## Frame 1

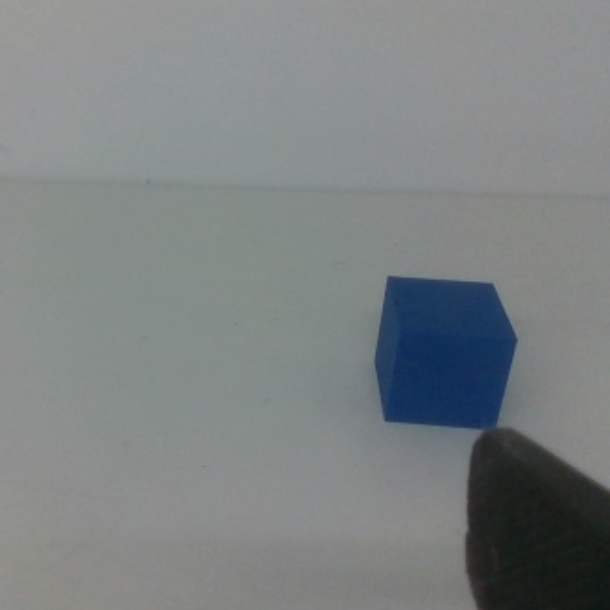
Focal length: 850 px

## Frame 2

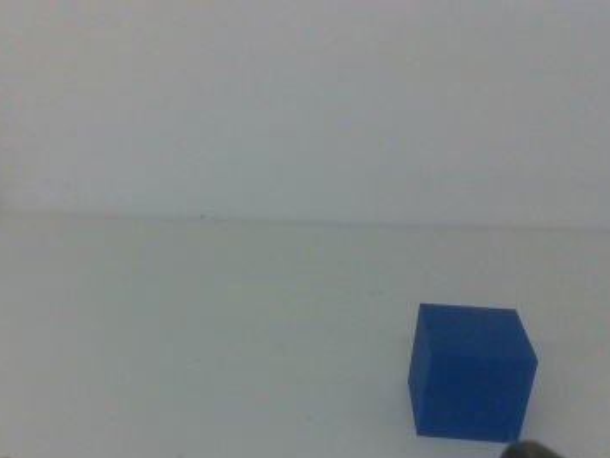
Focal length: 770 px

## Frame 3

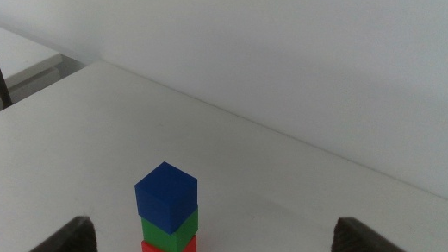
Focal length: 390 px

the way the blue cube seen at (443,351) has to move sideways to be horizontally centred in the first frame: left.
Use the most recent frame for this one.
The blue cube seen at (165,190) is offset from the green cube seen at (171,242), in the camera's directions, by 0.4 cm to the left, 6.5 cm up and 3.3 cm back.
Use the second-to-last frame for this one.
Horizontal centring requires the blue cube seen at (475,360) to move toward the left.
